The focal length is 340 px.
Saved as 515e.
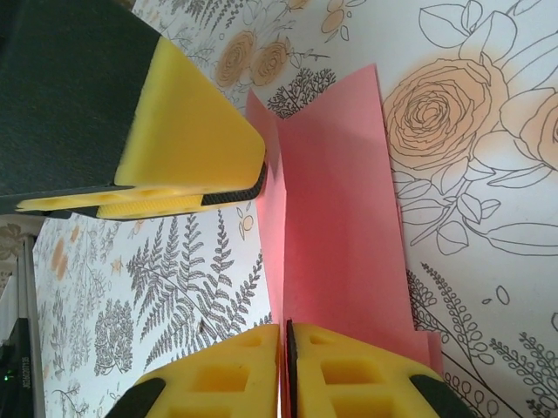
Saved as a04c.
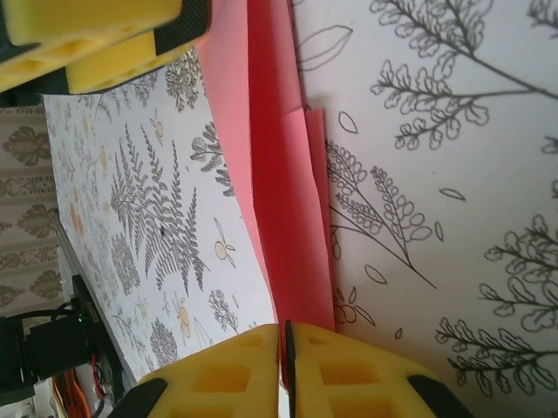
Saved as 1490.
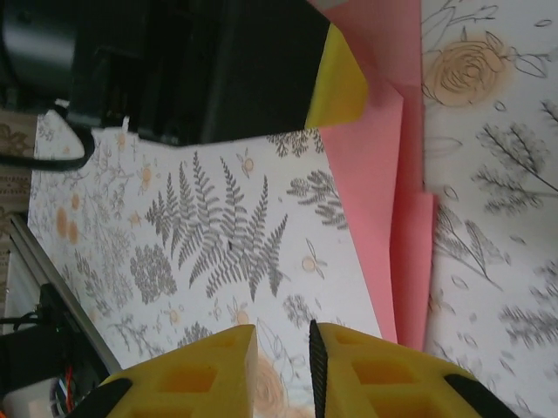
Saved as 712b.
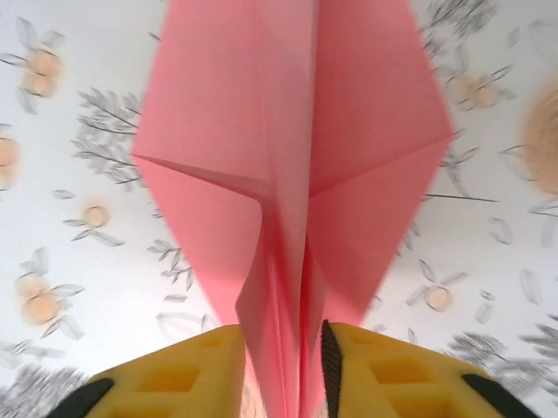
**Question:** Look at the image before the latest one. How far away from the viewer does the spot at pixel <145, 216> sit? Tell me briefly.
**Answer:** Close to 29.9 cm.

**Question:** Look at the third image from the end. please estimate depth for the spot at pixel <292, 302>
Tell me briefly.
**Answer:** Depth: 9.6 cm.

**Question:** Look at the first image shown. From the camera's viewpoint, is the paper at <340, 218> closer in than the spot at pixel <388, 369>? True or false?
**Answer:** false

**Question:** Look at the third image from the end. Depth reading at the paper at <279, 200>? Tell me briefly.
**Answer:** Roughly 9.5 cm from the viewpoint.

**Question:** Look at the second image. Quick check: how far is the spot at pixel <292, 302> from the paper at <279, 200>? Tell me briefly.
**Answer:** That's roughly 2.9 cm.

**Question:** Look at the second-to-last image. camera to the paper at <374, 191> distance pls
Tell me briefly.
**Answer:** 16.0 cm or so.

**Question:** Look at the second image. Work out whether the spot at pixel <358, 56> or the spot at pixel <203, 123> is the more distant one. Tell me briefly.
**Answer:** I think the spot at pixel <203, 123>.

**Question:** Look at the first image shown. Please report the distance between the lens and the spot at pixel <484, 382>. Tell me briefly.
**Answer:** Somewhere near 8.1 cm.

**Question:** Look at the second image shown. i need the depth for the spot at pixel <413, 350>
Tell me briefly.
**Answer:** 7.7 cm, roughly.

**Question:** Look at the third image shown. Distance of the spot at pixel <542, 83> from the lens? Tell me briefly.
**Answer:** The depth is 12.0 cm.

